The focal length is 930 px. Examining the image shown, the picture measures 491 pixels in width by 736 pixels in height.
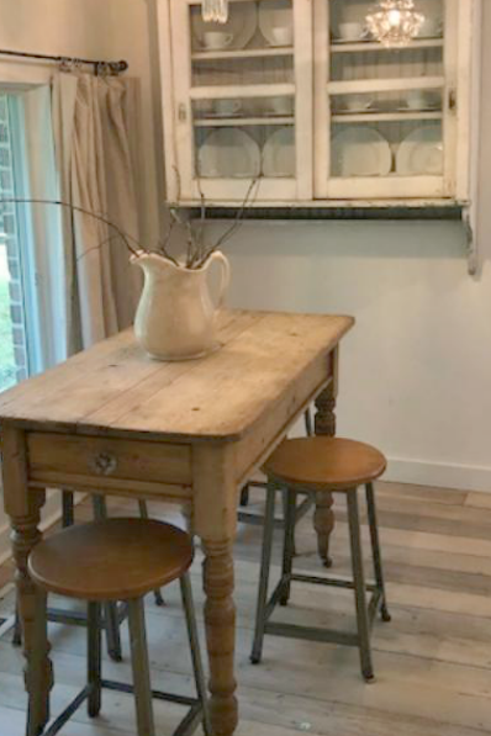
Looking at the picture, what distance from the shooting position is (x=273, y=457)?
107 inches

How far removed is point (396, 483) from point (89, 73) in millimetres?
2109

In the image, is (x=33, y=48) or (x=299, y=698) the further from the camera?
(x=33, y=48)

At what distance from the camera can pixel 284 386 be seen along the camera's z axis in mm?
2250

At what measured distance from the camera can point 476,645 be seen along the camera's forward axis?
2.78 metres

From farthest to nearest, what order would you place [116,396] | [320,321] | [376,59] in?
[376,59] → [320,321] → [116,396]

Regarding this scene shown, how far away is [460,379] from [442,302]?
324mm

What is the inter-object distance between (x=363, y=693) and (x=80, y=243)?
6.37 ft

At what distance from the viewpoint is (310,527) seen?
3601mm

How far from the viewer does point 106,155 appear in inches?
146

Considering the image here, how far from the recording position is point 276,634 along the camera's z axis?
104 inches

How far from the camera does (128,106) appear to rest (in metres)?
3.83

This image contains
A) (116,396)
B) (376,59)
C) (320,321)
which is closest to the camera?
(116,396)

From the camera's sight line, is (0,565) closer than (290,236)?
Yes

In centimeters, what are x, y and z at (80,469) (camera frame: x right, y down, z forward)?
(-37, 23, 209)

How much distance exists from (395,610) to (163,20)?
7.58 ft

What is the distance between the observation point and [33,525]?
86.5 inches

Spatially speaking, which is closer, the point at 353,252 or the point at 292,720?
the point at 292,720

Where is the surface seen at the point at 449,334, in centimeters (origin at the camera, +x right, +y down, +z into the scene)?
(82, -14, 379)

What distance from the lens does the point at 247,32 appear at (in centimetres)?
355

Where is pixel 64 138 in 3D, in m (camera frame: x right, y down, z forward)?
(-0.68, -0.86, 3.44)

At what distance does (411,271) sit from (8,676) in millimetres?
2160

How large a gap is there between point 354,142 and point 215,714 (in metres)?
2.20
